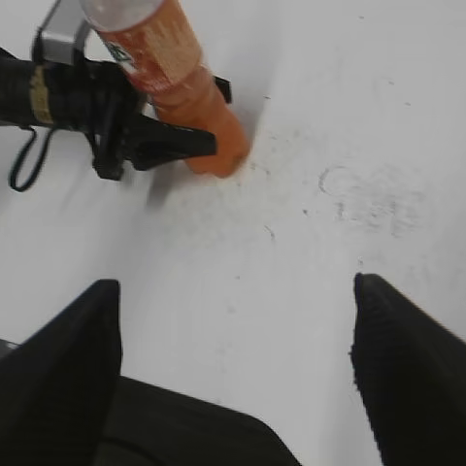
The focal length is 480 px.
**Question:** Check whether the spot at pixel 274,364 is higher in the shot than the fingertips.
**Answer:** No

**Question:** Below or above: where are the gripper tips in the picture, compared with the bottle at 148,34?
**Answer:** Below

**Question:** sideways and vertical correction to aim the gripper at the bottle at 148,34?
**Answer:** Left by 5.3 centimetres, up by 5.1 centimetres

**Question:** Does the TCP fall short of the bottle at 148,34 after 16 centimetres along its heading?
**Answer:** Yes

